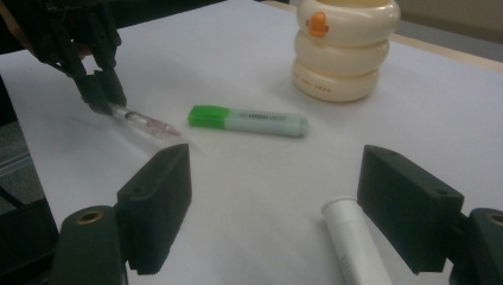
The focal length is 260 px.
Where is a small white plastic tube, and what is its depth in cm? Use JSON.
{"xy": [363, 268], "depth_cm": 14.2}
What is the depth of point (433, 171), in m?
0.223
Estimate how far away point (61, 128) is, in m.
0.271
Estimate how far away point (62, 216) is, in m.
0.195
